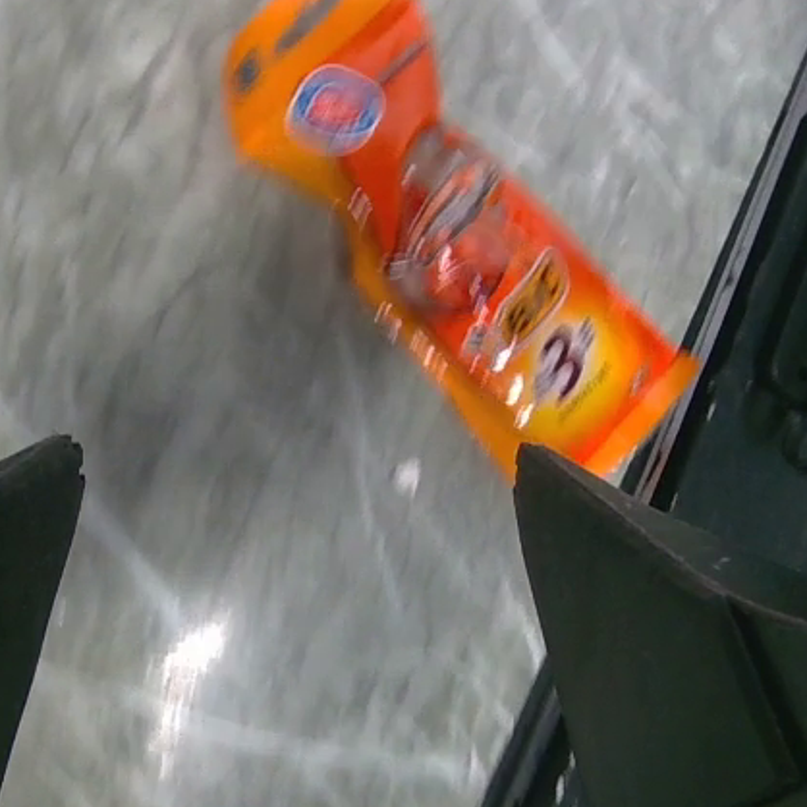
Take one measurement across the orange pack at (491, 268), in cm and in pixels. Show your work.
Real size ≈ 17.4 cm
Endpoints: (270, 0), (638, 445)
Size in the image = √((638 − 270)² + (445 − 0)²) = 577 px
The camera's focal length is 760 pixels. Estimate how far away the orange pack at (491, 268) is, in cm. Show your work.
Distance = focal length × real size ÷ size in the image = 760 × 17.4 ÷ 577 = 22.9 cm
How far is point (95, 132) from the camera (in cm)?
21.5
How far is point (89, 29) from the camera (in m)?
0.22
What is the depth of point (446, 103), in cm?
25.0
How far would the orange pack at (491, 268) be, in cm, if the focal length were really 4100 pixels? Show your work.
Distance = focal length × real size ÷ size in the image = 4100 × 17.4 ÷ 577 = 123.6 cm
